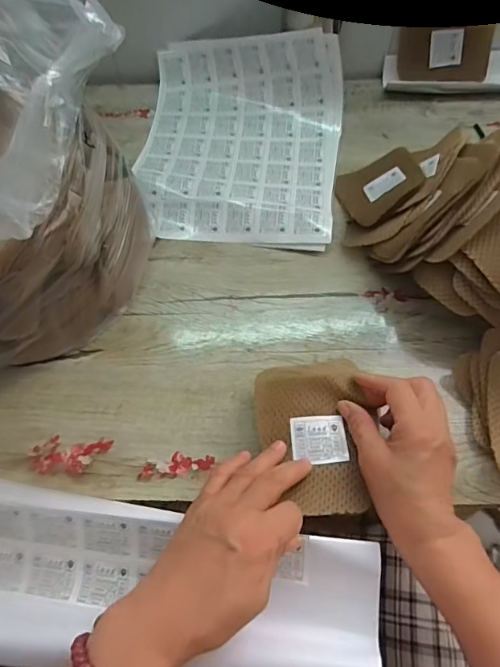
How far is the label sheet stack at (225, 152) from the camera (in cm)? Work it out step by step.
Endpoints: (253, 35), (253, 245)
True size ≈ 26.1 cm
Apparent size = 245 - 35 = 210 px
Focal length ≈ 470 px
Depth = focal length · true size / apparent size = 470 · 26.1 / 210 = 58.4 cm
